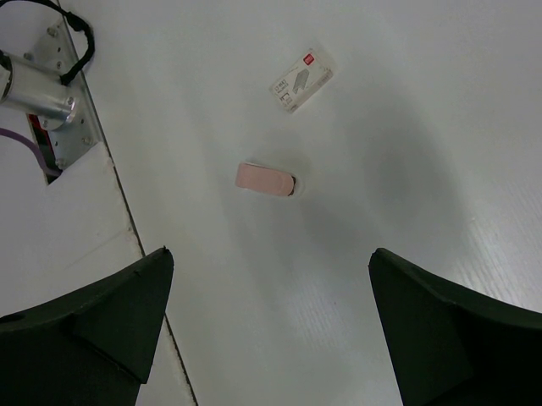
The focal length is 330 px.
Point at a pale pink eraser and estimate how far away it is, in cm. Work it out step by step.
Pixel: (257, 178)
Edges: (262, 192), (268, 169)
Span in the image = √((268 − 262)² + (192 − 169)²) = 24 px
Physical span ≈ 2.1 cm
Distance from the camera = focal length × physical span / span in the image = 330 × 2.1 / 24 = 28.9 cm
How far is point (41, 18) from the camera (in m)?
0.49
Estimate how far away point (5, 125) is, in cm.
52.9
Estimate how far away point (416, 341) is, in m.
0.10
